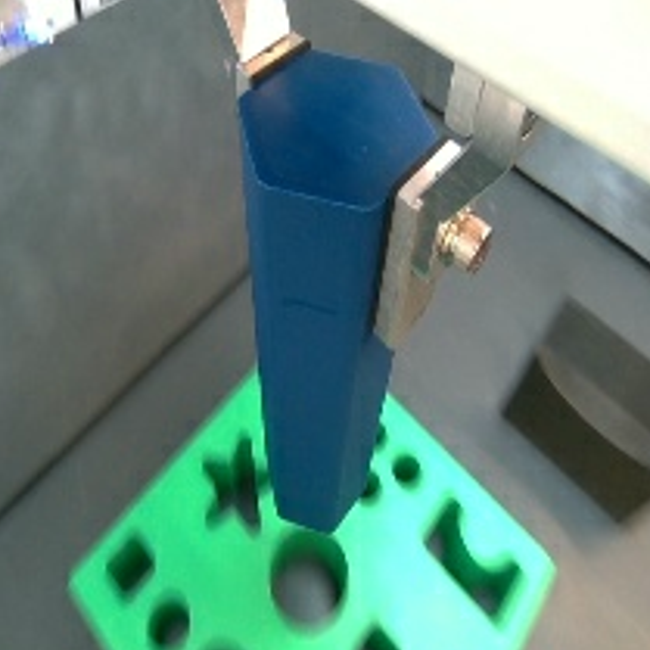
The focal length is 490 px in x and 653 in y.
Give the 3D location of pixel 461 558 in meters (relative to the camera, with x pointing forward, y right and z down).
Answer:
(0.340, 0.096, 0.123)

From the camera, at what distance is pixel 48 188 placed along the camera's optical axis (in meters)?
0.37

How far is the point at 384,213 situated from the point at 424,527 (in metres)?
0.26

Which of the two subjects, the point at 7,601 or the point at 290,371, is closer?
the point at 290,371

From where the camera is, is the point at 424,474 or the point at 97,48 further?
the point at 97,48

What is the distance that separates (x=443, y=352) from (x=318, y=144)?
1.193ft

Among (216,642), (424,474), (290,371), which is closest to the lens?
(290,371)

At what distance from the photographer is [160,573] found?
0.30 metres

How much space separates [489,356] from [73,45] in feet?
1.34

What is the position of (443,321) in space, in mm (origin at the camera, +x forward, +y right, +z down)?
(482, 115, -2)

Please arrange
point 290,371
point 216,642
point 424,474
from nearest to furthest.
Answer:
point 290,371, point 216,642, point 424,474

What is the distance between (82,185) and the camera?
1.256 feet

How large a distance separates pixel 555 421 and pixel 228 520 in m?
0.26

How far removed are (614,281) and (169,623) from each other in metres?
0.49

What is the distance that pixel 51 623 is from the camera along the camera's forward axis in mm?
329

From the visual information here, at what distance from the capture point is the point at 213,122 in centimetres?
45.4

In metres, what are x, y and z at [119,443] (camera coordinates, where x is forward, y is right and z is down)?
(0.397, -0.172, 0.074)

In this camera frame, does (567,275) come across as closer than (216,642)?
No

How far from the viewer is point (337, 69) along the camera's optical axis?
0.14 metres

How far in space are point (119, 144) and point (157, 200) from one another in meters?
0.04

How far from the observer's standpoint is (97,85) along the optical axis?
388 mm

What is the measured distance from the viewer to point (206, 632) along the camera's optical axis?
0.954 ft

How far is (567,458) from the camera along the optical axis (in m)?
0.41
